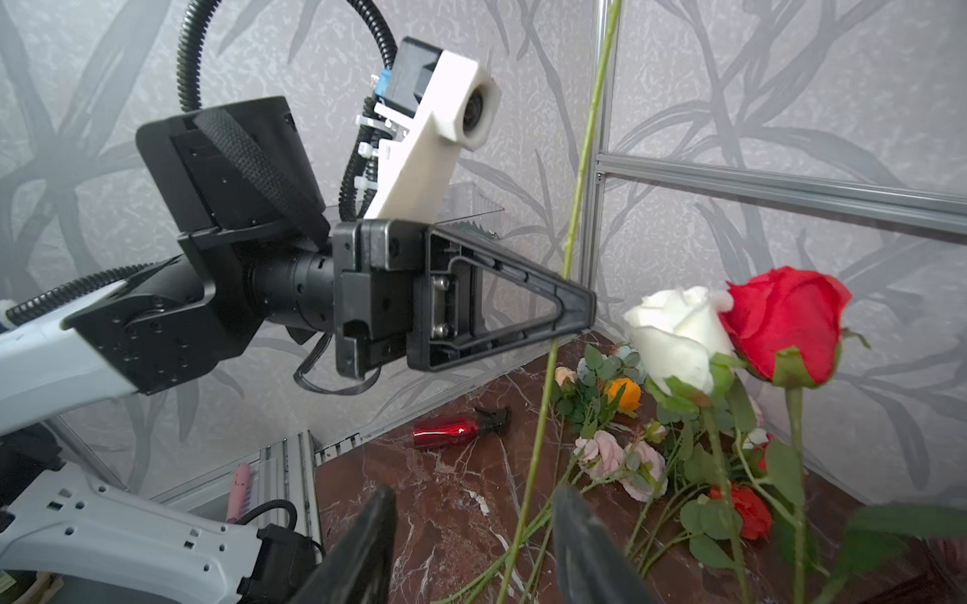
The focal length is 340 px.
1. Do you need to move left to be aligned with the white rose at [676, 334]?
no
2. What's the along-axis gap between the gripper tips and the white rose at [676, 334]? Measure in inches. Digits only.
3.4
